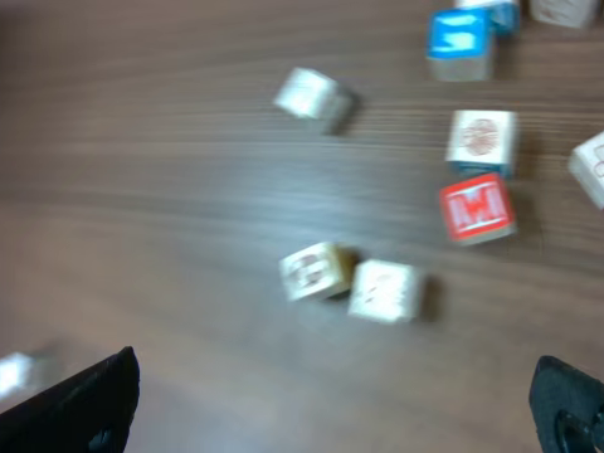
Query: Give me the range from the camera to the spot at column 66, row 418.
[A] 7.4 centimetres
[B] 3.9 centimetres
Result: [A] 7.4 centimetres
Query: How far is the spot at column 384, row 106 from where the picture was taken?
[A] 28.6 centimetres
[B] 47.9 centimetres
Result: [A] 28.6 centimetres
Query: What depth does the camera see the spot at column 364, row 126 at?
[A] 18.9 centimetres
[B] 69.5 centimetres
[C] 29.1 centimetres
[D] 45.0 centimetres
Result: [C] 29.1 centimetres
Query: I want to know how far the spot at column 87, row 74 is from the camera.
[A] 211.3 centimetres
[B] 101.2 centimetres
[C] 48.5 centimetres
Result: [C] 48.5 centimetres
